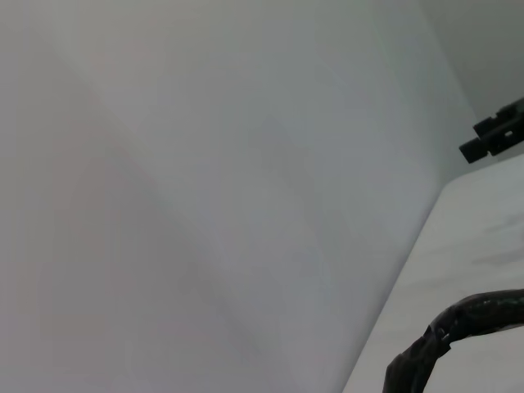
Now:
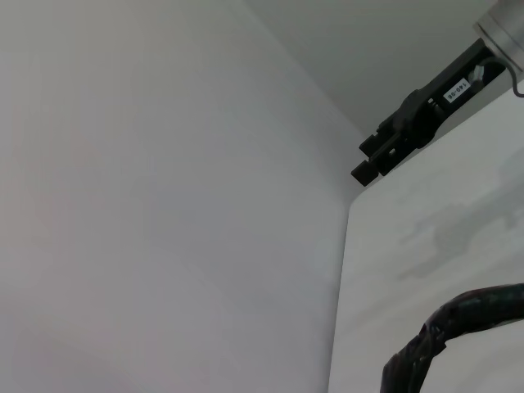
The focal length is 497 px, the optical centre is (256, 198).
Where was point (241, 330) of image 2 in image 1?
[306, 256]
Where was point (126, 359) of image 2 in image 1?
[206, 239]
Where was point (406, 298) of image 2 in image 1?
[473, 280]
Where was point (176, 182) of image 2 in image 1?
[286, 108]
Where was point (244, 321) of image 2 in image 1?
[311, 250]
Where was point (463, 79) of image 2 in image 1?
out of view
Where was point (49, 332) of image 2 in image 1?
[153, 193]
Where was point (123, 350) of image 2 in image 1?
[205, 231]
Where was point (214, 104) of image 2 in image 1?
[341, 49]
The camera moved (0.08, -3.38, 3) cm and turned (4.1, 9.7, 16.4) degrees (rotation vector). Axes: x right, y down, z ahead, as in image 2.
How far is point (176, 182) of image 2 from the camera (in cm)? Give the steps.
In image 1: (286, 108)
Lens distortion: small
With the camera's turn undone = (286, 108) rotated by (-4.1, -9.7, -16.4) degrees = (181, 151)
Parallax in y = 151 - 182 = -31 px
Pixels from centre = 151 - 198 = -47 px
Depth = (focal length * move down - pixels from centre * move ahead) / parallax = (497 * (-3.38) - (-47) * 3) / (-31) = (-1679.86 - (-141)) / (-31) = -1538.86 / (-31) = 49.6 cm
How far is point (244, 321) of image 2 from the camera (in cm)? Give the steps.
In image 1: (311, 250)
Lens distortion: small
With the camera's turn undone = (311, 250) rotated by (-4.1, -9.7, -16.4) degrees = (245, 280)
Parallax in y = 280 - 321 = -41 px
Pixels from centre = 280 - 198 = 82 px
Depth = (focal length * move down - pixels from centre * move ahead) / parallax = (497 * (-3.38) - 82 * 3) / (-41) = (-1679.86 - 246) / (-41) = -1925.86 / (-41) = 47.0 cm
